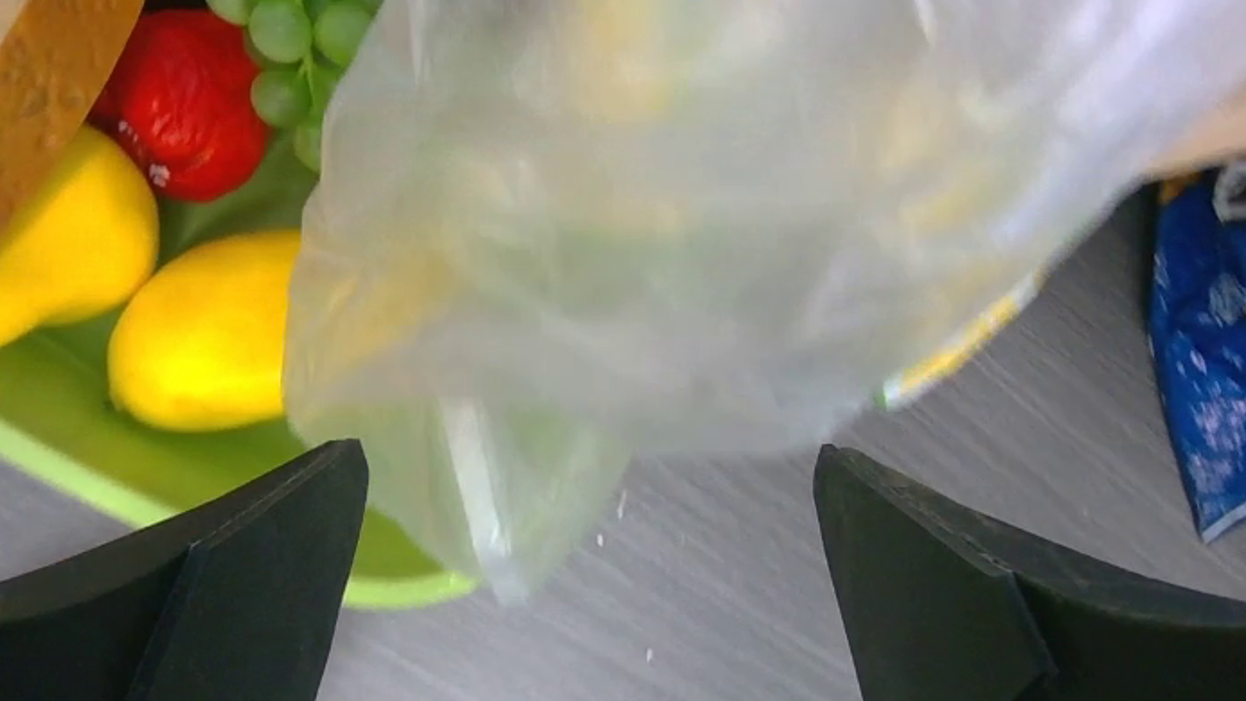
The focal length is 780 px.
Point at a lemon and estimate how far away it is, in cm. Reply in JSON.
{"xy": [200, 333], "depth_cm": 24.0}
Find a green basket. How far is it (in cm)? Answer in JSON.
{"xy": [2, 450], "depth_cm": 20.6}
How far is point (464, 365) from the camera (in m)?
0.164
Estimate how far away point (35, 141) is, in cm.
18.8
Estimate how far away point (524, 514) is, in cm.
19.9
